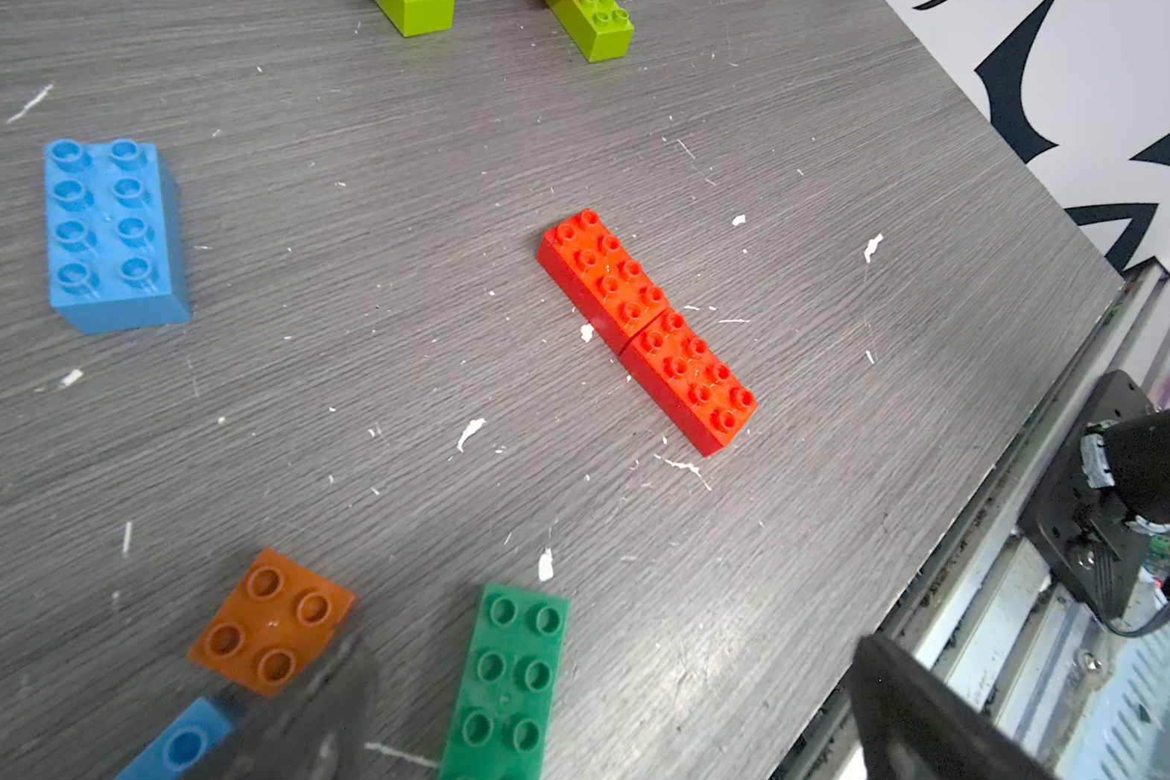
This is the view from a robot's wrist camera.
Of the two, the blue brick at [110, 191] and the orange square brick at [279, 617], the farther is the blue brick.
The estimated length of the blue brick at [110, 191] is 2.7 inches.
